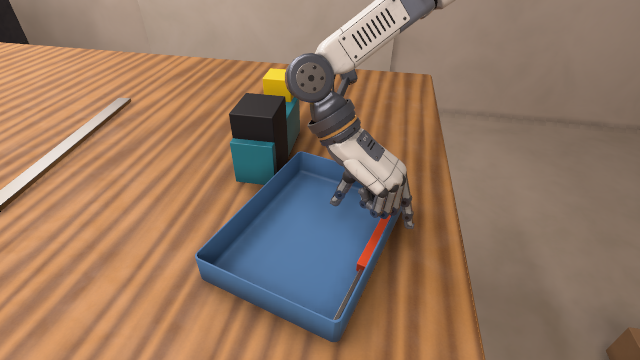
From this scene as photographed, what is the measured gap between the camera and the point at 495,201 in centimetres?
186.0

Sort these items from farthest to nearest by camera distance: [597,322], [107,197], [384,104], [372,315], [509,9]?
[509,9], [597,322], [384,104], [107,197], [372,315]

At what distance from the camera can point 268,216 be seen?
2.035ft

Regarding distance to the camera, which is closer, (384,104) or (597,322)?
(384,104)

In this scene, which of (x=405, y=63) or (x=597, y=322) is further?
(x=405, y=63)

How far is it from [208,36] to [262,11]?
0.461 meters

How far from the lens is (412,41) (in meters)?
2.390

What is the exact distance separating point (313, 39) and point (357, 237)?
85.47 inches

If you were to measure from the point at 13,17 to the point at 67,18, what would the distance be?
58.4 cm

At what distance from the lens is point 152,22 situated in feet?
8.529

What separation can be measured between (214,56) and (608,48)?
2.611 m

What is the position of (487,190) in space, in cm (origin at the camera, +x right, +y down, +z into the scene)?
(90.1, 5.6, 193.1)

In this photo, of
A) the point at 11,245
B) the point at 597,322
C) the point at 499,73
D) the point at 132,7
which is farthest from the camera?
the point at 132,7

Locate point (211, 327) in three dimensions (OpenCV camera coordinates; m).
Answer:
(-0.139, 0.189, 0.461)

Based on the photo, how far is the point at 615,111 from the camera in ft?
7.990

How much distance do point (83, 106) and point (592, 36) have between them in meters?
2.694

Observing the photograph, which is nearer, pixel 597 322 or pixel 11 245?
pixel 11 245

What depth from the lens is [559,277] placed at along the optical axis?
1.483 meters

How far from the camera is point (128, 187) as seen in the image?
0.683 metres

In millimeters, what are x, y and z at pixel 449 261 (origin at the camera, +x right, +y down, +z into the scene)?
(199, 125, 551)

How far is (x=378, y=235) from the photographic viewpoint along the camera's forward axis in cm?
56.2

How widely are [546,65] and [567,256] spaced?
1.379m

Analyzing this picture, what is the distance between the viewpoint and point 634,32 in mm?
2144
